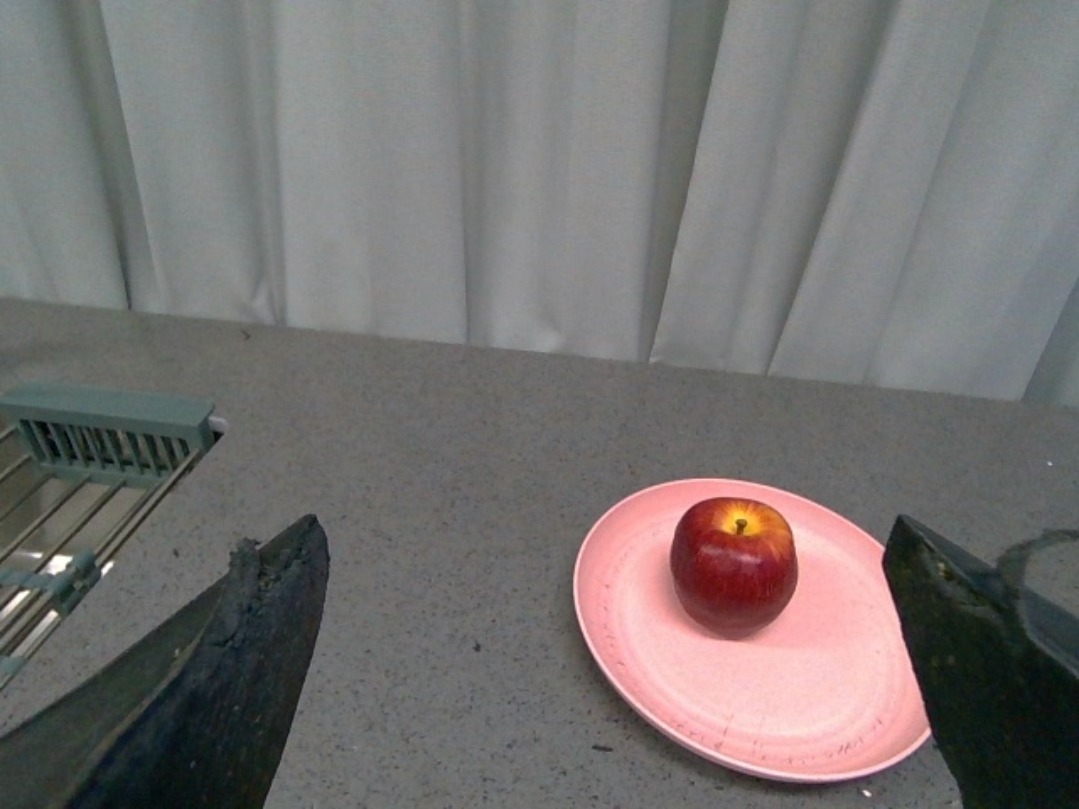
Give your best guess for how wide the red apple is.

0.074 meters

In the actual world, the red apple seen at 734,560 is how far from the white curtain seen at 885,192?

0.417 meters

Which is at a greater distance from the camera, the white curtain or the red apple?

the white curtain

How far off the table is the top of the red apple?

0.079 meters

